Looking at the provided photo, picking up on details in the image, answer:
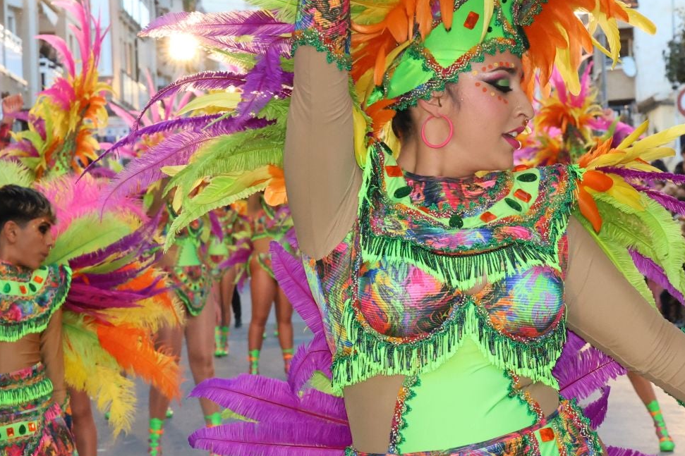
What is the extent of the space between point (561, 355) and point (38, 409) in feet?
8.27

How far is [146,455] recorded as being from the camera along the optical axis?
11.7 meters

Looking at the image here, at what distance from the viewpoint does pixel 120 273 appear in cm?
616

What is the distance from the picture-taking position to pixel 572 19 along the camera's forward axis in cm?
357

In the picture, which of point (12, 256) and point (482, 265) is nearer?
point (482, 265)

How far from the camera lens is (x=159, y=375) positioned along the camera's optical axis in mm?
6391

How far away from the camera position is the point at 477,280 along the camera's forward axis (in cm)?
309

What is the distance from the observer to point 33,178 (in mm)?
7544

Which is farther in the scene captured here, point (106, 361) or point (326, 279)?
point (106, 361)

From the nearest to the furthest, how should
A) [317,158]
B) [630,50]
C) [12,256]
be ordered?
[317,158], [12,256], [630,50]

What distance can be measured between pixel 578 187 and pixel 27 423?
2.52 meters

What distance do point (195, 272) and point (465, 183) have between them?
8.30 metres

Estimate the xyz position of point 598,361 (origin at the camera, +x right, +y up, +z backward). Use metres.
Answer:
(0.57, -0.30, -3.64)

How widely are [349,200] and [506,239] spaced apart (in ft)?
1.01

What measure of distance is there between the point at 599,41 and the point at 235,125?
88 centimetres

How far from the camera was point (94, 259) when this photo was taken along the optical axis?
6.06 meters

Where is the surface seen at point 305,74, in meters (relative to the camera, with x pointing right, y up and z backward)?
(-0.07, 0.28, -3.02)

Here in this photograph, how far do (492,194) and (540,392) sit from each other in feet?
1.29

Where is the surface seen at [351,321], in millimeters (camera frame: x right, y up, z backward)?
(18, -178, -3154)

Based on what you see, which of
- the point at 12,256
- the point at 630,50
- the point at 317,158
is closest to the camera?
the point at 317,158

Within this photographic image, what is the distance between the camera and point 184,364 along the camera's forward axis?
19.2 metres

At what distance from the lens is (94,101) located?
8376 mm

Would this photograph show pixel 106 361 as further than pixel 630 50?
No
